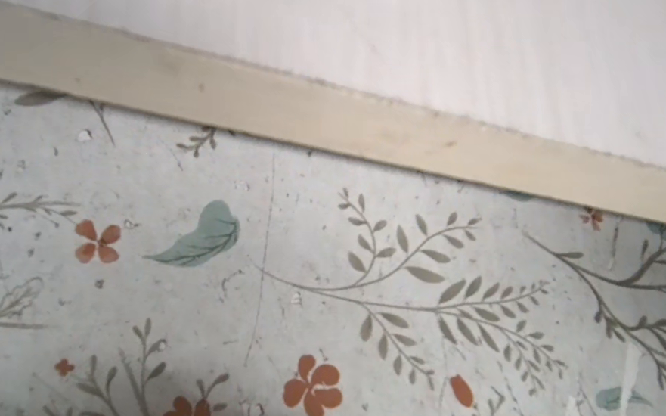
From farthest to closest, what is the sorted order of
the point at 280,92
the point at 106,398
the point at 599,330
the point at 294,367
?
1. the point at 599,330
2. the point at 294,367
3. the point at 106,398
4. the point at 280,92

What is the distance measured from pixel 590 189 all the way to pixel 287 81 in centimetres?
7.3

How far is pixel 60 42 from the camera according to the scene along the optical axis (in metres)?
0.077

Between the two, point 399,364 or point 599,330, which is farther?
point 599,330

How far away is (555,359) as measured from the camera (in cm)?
17.5

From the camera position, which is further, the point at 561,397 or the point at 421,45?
the point at 561,397

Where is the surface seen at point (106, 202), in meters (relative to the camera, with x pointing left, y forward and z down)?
(0.061, 0.131, -0.002)

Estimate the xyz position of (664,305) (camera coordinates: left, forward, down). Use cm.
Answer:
(-12.0, 20.8, 3.6)

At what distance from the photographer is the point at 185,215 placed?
14.0cm

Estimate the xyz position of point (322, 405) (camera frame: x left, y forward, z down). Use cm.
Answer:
(0.3, 13.4, 5.0)

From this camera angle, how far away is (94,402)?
10.9 centimetres

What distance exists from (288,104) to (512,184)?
5.4 cm

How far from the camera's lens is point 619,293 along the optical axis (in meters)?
0.201

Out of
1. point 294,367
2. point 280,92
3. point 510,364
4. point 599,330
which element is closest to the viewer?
point 280,92

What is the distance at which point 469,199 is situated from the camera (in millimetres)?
189

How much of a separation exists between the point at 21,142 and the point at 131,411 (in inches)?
2.87

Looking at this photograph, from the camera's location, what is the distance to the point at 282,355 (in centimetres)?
13.5

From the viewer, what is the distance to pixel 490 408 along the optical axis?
156 millimetres

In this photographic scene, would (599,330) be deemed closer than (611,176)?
No

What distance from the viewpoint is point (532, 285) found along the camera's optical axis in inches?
7.27

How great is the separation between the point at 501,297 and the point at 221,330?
0.096 meters

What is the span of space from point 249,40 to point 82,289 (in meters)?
0.073

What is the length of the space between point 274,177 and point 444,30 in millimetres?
66
